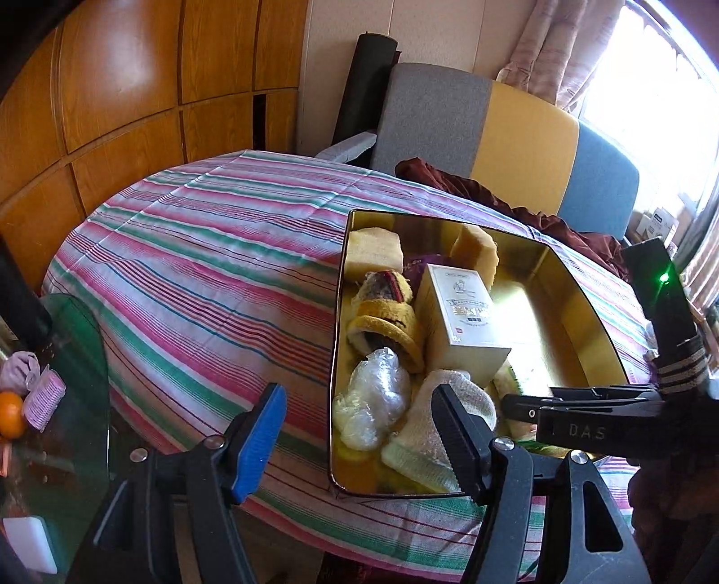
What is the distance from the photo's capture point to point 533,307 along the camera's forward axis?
0.966 feet

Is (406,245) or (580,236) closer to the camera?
(406,245)

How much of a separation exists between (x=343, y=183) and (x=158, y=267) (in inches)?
13.61

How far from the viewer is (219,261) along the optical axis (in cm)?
29.2

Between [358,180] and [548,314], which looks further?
[358,180]

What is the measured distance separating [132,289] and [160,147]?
61.9 cm

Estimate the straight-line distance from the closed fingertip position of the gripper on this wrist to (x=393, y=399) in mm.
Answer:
43

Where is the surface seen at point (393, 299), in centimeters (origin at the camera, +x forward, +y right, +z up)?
(20.5, 2.7, 1.1)

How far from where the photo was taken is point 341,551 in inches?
5.01

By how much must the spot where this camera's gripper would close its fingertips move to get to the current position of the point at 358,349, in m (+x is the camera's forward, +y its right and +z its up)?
(0.079, 0.001, 0.008)

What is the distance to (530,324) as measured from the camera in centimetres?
27.4

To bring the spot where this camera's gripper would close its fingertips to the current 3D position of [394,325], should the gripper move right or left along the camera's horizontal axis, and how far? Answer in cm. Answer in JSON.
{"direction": "right", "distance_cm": 2.6}

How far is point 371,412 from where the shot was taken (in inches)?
6.28

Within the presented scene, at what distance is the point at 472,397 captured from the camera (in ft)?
0.496

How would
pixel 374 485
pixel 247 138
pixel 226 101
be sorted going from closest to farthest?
pixel 374 485 → pixel 226 101 → pixel 247 138

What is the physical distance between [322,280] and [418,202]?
0.265 metres

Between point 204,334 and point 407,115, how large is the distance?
3.343 feet

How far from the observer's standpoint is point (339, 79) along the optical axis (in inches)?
37.79

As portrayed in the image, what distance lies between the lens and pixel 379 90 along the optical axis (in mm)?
840

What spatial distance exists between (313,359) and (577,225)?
1.145 m

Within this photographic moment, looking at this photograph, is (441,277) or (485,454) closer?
(485,454)

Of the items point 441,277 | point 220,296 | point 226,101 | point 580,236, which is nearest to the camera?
point 441,277

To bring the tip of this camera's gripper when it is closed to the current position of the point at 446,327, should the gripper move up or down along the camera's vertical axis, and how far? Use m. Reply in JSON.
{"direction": "up", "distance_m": 0.026}

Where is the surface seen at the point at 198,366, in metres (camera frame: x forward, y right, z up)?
(0.199, -0.131, -0.043)

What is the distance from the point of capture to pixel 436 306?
20.2 cm

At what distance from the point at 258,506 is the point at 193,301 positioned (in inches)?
7.99

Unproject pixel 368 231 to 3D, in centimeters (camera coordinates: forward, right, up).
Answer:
(29.1, 1.2, 9.0)
